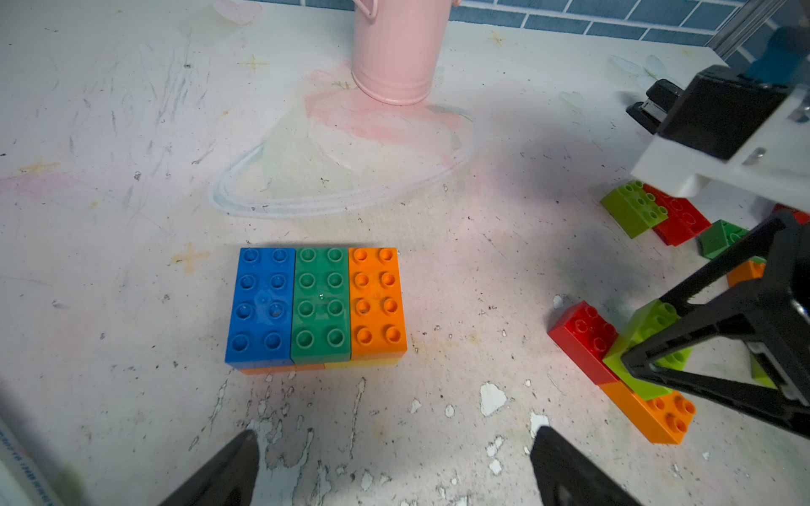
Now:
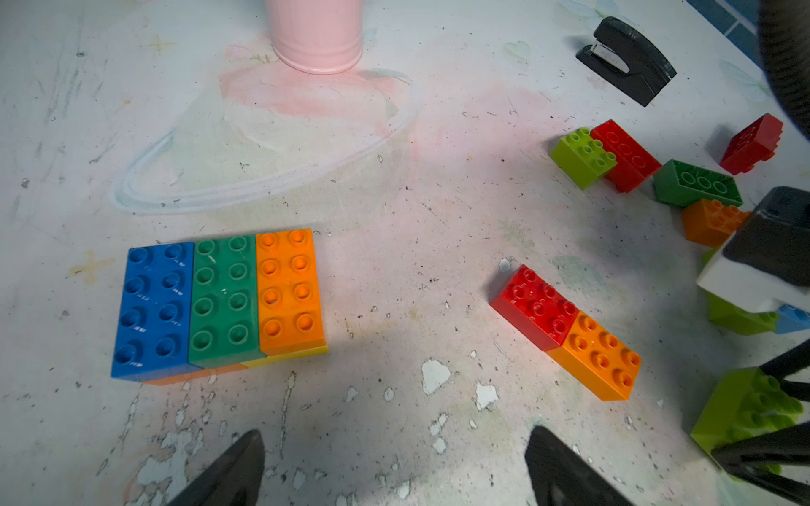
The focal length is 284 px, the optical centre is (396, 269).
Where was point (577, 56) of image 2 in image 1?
[628, 111]
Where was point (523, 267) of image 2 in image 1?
[584, 303]
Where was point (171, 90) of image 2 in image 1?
[263, 106]
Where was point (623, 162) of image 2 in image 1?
[674, 217]
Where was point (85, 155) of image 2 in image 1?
[188, 156]
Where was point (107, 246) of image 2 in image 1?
[204, 241]
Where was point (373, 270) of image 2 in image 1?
[438, 291]
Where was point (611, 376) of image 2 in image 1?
[664, 419]
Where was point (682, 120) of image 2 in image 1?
[727, 182]
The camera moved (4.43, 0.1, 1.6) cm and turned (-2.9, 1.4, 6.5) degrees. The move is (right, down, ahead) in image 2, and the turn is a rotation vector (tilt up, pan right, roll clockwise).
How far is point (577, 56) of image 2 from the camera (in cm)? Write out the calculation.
In image 1: (628, 111)
Lens distortion: small, but non-square pixels can throw off triangulation
Depth ≈ 35.1 cm
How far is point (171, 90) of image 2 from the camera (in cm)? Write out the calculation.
In image 1: (263, 106)
Lens distortion: small, but non-square pixels can throw off triangulation
Depth ≈ 24.9 cm
